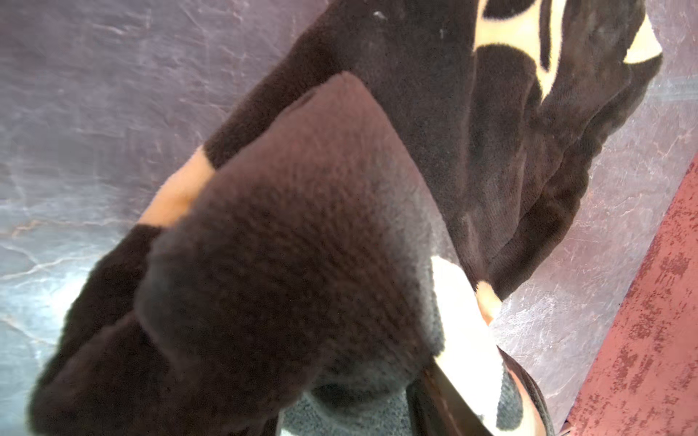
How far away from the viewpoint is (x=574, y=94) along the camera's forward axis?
0.190 meters

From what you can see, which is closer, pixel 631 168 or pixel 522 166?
pixel 522 166

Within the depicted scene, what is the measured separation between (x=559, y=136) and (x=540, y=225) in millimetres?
70

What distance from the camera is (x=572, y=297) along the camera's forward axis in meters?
0.360

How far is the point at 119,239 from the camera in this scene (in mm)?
103

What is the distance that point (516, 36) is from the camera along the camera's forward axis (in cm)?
14.4

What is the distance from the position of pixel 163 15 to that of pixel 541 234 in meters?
0.278

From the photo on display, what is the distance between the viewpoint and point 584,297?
38.4cm

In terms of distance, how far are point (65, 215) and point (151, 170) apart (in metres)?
0.033

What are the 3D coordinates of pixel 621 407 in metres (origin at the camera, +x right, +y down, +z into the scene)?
(0.575, 0.374, 0.509)

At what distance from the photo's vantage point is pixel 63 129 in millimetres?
87

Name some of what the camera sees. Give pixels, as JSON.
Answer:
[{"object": "roll", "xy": [301, 227]}]

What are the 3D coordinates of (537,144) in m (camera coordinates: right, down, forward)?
(0.147, -0.052, 0.188)

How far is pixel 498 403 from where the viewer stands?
107 mm

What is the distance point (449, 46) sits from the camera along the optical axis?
12.3 cm

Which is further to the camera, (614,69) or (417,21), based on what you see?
(614,69)

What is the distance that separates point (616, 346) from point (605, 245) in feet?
1.155
